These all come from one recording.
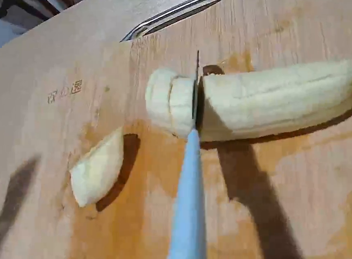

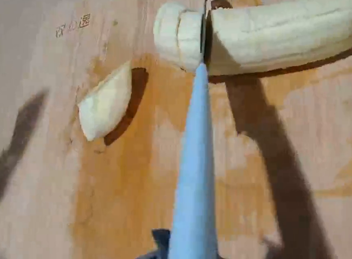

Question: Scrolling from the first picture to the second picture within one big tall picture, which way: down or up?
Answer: Down.

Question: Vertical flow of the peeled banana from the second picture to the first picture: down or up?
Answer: Down.

